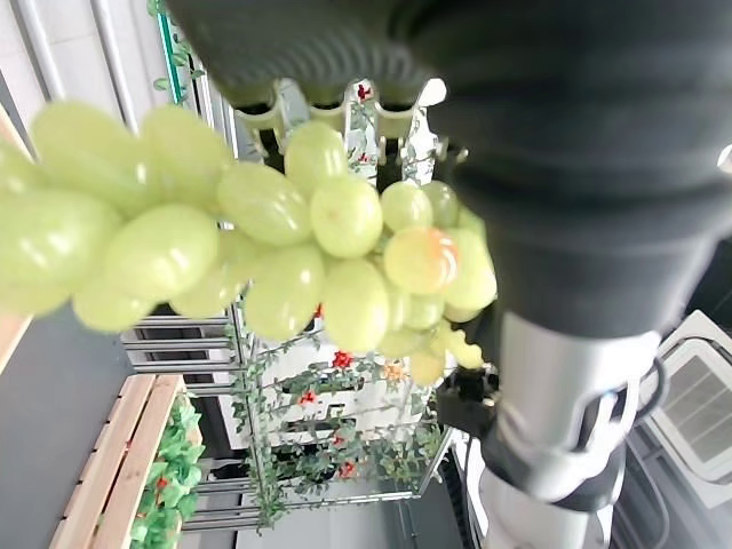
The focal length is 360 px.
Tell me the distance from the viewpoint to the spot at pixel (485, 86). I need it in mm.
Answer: 65
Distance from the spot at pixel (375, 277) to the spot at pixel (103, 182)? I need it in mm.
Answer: 65
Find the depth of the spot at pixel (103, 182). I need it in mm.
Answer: 79
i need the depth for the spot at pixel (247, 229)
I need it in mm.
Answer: 89
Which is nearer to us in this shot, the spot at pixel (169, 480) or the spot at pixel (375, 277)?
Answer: spot at pixel (375, 277)
